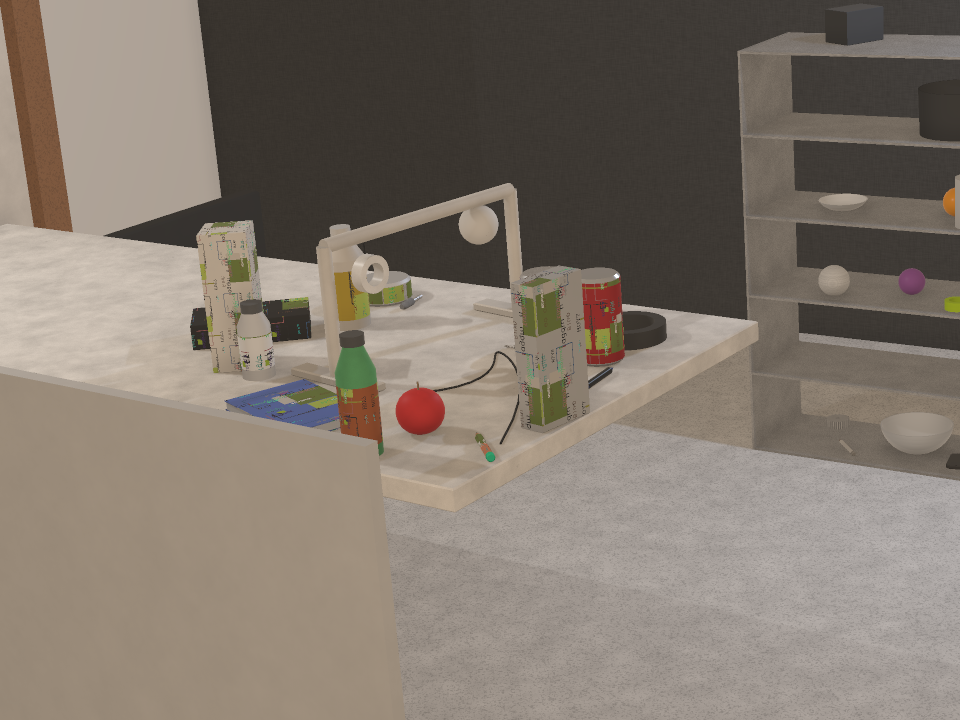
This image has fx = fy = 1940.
Query: Give me the range from the camera to the box at <550, 348>. Use metres. Roughly is fine. Just the number.
Result: 2.4
Query: What depth would a depth sensor at the camera report for pixel <580, 456>? Use metres. Roughly is fine. Just the number.
Result: 4.4
Query: How far into the scene is the ball at <478, 225>, counting from the camera? Use metres. Roughly is fine. Just the number.
Result: 2.7
Query: I'm wondering how far the ball at <478, 225> is from the box at <550, 348>. Use metres. Roughly is fine. Just the number.
Result: 0.4
